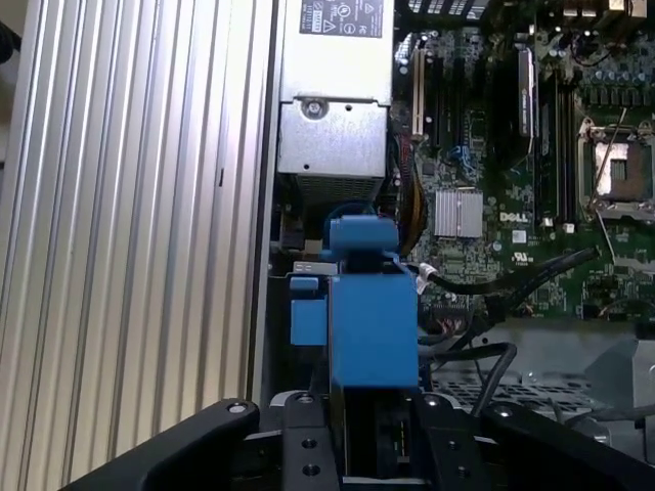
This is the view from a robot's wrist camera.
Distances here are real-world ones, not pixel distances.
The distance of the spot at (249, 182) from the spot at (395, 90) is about 0.167 m.
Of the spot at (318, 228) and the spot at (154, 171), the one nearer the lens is the spot at (318, 228).
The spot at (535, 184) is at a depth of 0.377 m.
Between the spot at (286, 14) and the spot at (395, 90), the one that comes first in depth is the spot at (286, 14).
